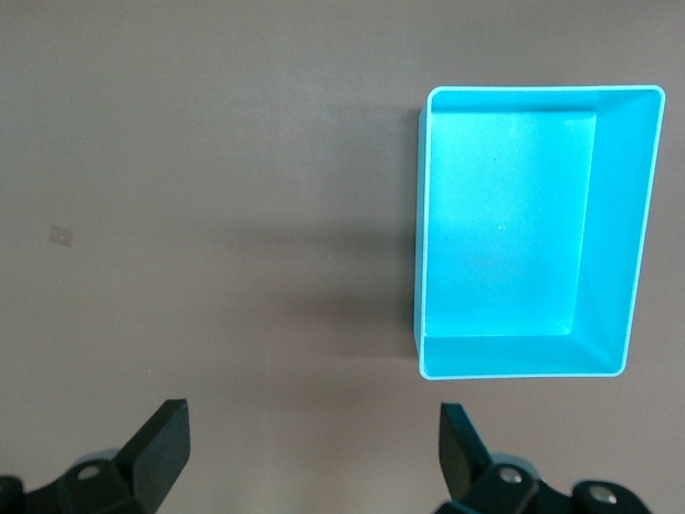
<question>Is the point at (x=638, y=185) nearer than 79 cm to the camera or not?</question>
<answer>Yep.</answer>
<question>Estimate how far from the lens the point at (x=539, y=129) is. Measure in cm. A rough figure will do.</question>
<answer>Approximately 52 cm.</answer>
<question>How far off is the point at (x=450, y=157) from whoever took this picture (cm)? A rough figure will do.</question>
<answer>Approximately 53 cm.</answer>
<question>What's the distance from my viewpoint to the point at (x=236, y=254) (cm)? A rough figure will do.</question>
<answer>Approximately 56 cm.</answer>
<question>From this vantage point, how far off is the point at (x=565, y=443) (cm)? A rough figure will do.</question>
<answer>Approximately 62 cm.</answer>
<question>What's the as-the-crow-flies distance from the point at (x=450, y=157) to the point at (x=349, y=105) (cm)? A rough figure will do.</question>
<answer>Approximately 14 cm.</answer>
